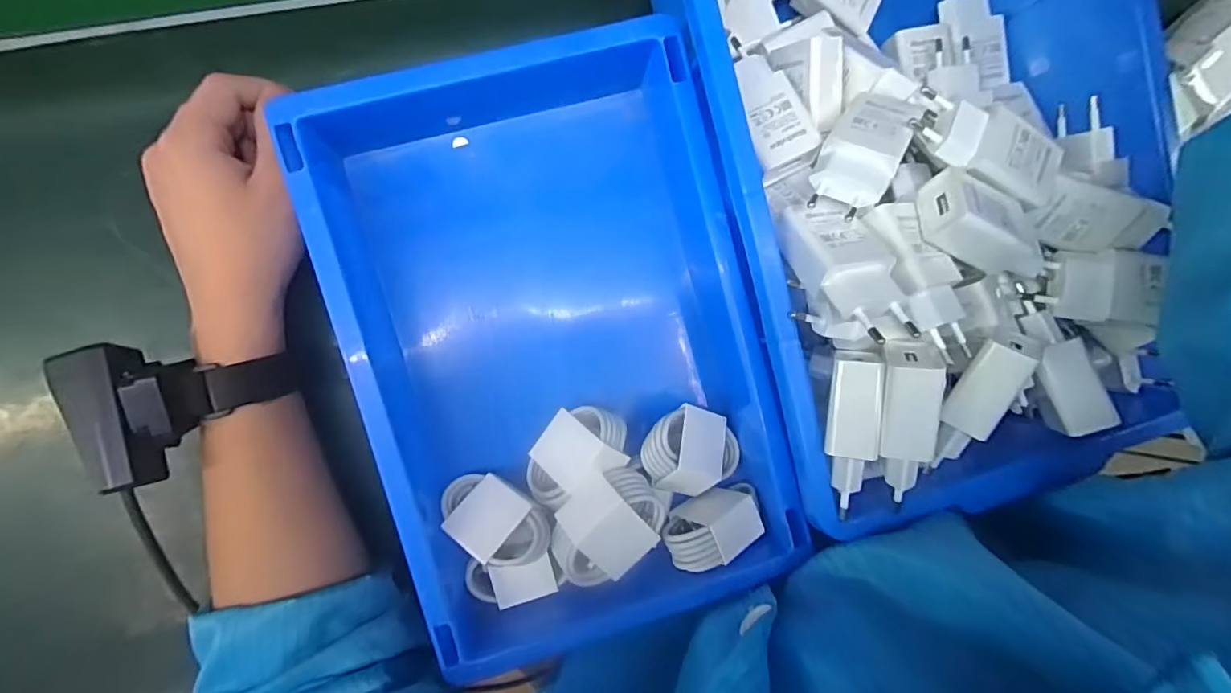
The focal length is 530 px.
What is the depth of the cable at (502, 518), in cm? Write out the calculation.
Edge pixels: (441, 526), (548, 527)
Real size ≈ 6.1 cm
Apparent size = sqrt((548 - 441)^2 + (527 - 526)^2) = 107 px
Distance from the camera = focal length * real size / apparent size = 530 * 6.1 / 107 = 30.2 cm
